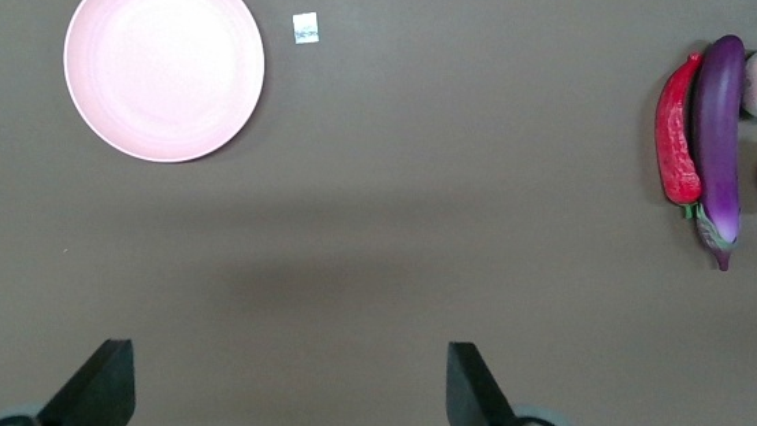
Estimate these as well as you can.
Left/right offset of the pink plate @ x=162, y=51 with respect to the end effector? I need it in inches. 6.2 inches left.
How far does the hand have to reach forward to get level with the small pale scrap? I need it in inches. About 15.7 inches.
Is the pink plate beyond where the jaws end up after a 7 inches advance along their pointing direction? Yep.
